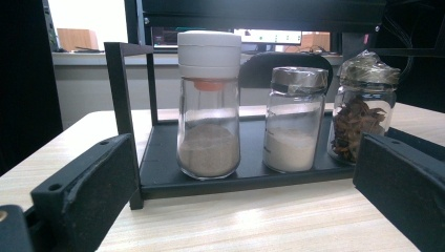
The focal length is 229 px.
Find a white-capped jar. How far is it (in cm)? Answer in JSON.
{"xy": [208, 105], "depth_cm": 23.3}
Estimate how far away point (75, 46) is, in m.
1.81
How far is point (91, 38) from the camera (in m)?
1.82
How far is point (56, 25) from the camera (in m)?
1.77
